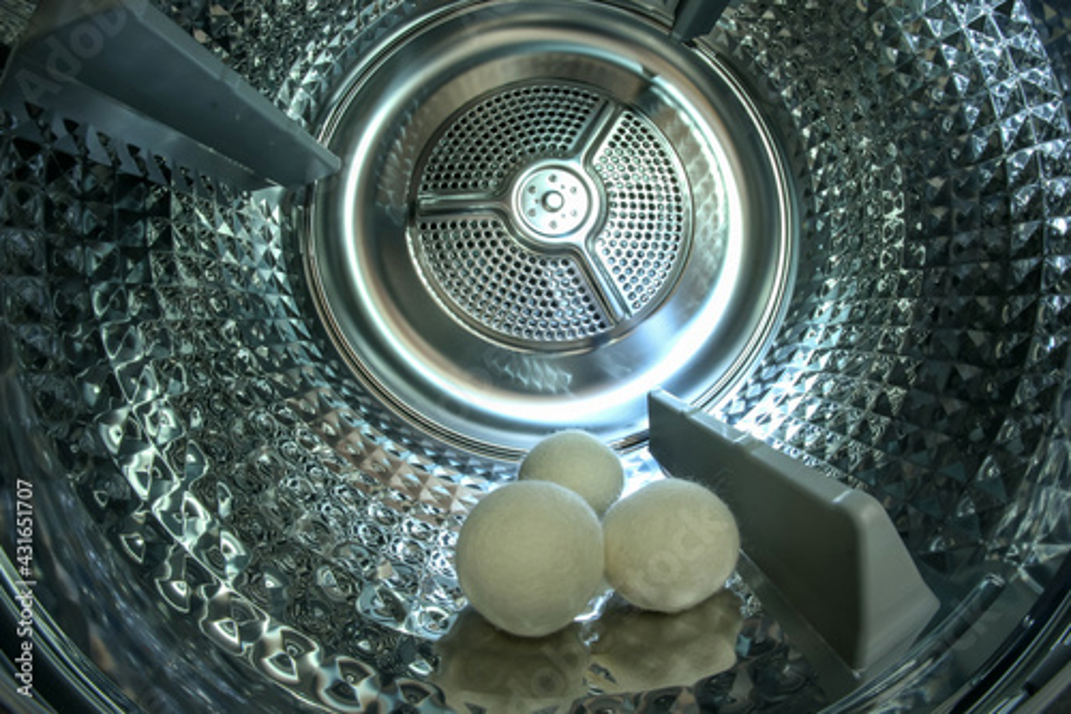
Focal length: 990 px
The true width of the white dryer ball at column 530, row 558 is 7.1cm.
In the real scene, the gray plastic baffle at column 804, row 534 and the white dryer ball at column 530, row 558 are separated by 13.5cm, point to point.
